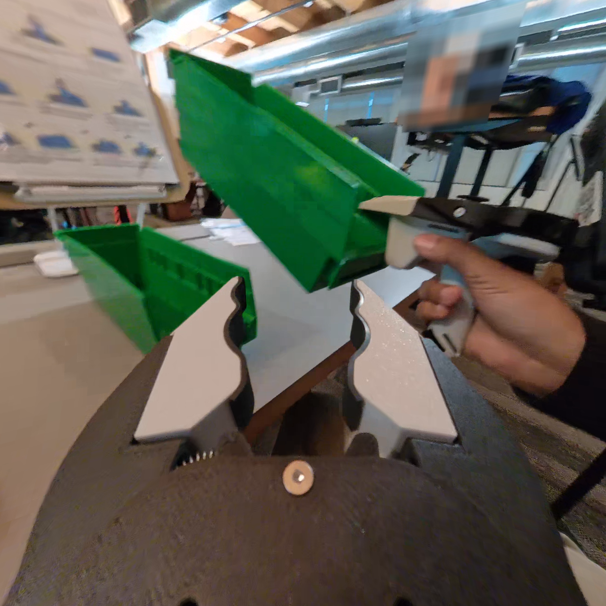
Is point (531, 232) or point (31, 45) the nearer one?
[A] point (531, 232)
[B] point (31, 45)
A
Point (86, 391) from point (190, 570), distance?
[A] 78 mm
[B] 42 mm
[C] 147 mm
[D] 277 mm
D
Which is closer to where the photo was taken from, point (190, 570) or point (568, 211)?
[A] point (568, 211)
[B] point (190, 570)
B
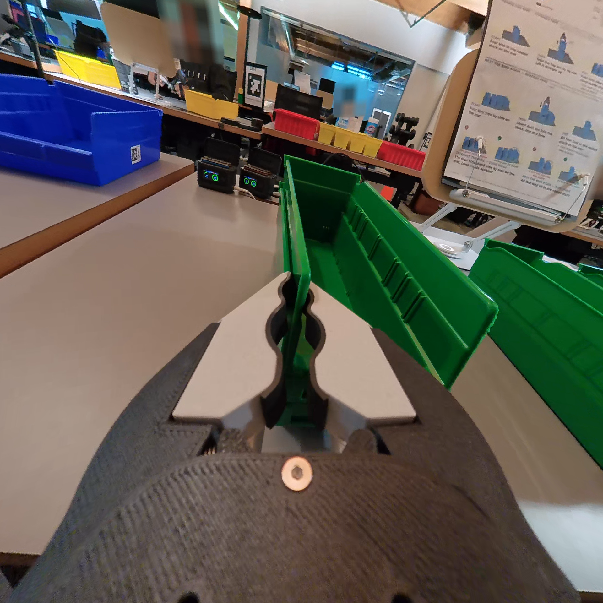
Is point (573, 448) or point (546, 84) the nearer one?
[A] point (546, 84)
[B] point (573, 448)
B
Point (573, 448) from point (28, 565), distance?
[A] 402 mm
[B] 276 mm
A
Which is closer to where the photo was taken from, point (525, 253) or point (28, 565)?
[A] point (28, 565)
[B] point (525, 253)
A
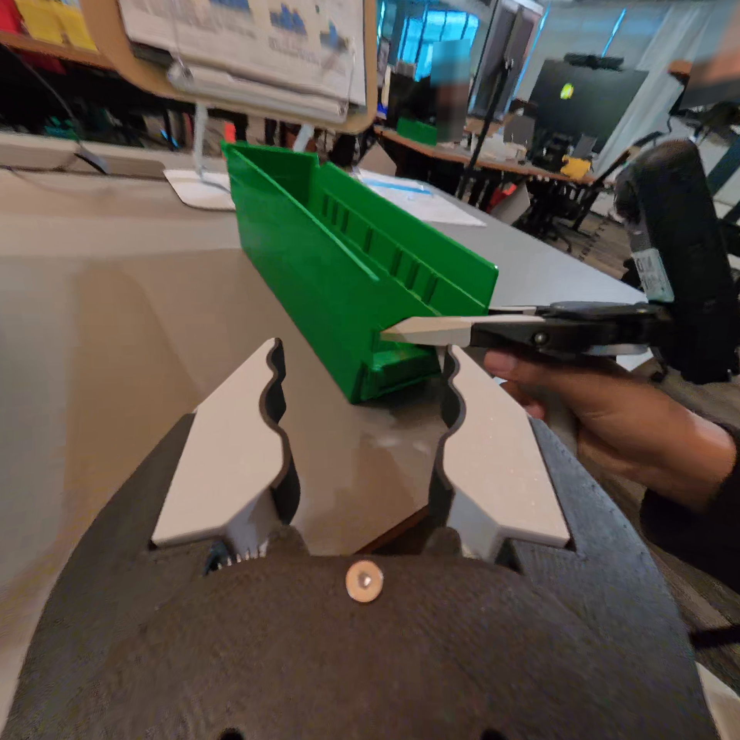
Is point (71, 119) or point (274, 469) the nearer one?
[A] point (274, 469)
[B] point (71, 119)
A
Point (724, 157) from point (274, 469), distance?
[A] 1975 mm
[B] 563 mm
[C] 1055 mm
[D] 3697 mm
A
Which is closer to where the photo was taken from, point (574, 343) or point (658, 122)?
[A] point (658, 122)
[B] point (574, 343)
B
